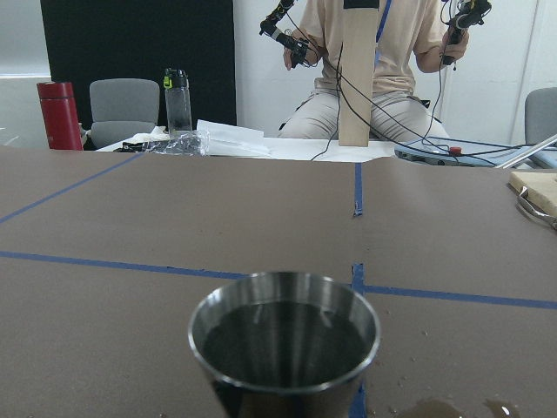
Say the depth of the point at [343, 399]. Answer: It's 91mm away.
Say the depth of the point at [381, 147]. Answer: It's 1262mm away.
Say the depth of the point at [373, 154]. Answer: It's 1180mm away.
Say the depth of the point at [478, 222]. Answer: It's 453mm away.
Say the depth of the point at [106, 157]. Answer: It's 746mm away.
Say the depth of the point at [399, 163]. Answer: It's 682mm away.
